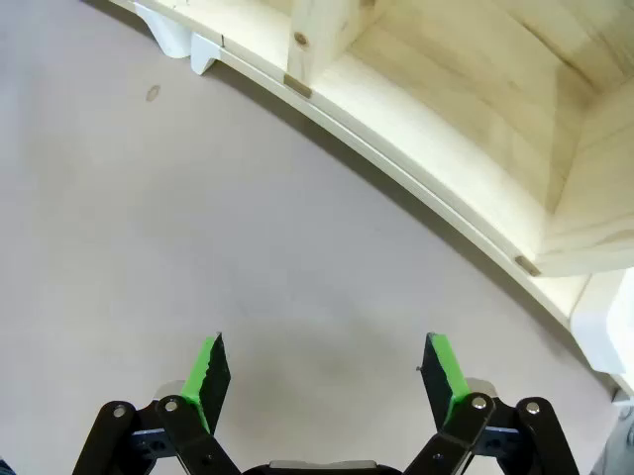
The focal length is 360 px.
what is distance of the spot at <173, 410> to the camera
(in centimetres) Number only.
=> 8.9
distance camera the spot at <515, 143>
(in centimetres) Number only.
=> 21.6
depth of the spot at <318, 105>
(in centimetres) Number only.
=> 21.3
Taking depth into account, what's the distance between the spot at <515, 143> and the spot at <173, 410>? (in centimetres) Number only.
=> 24.8
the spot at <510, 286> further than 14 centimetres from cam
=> Yes
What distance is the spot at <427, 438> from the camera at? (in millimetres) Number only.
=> 247
